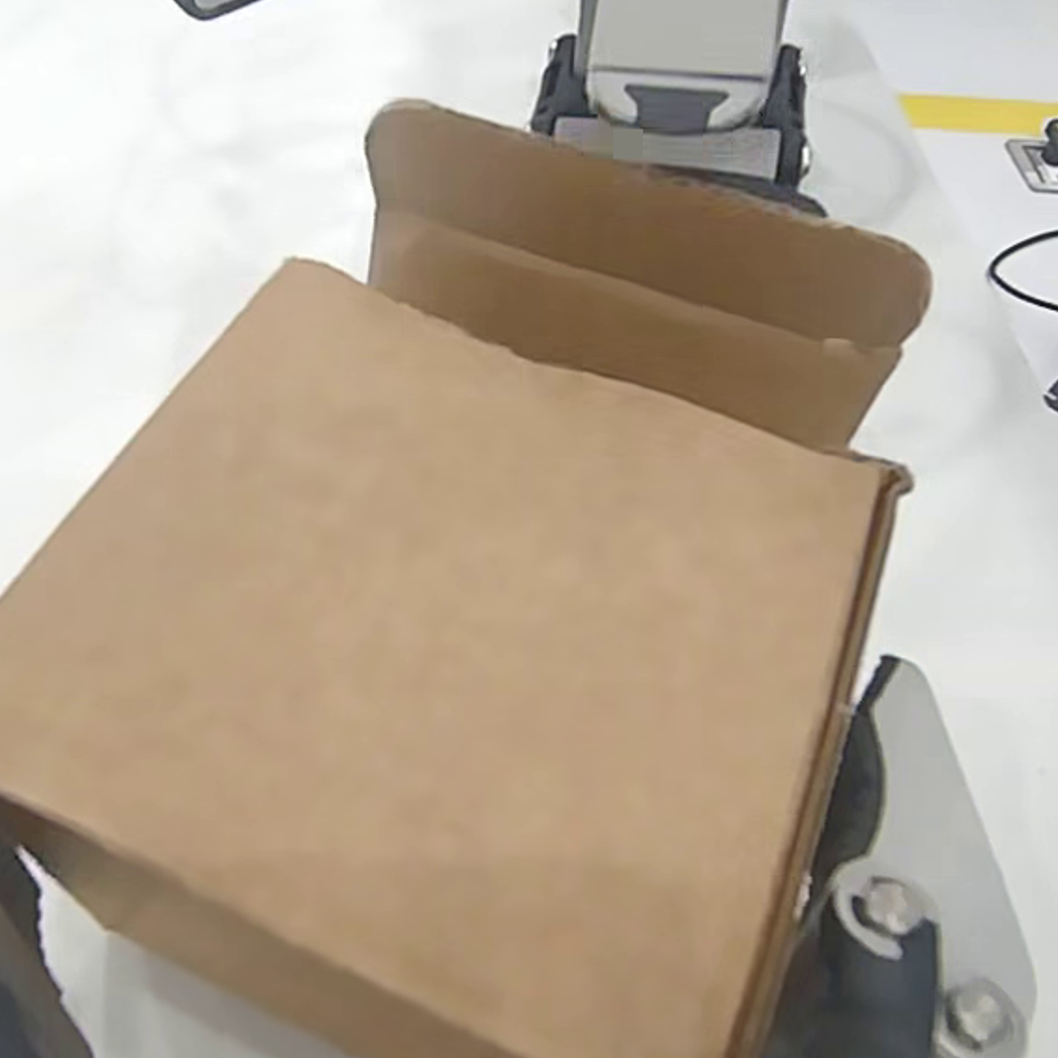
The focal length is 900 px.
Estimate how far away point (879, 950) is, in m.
0.079
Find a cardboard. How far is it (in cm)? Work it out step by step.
Pixel: (427, 686)
Opposite edges: (79, 505), (842, 732)
Size in pixels = √((842 − 79)² + (732 − 505)²) = 796 px
Physical size ≈ 8.8 cm
Distance = focal length × physical size / size in pixels = 900 × 8.8 / 796 = 9.9 cm
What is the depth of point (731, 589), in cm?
9.9
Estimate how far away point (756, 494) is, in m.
0.108
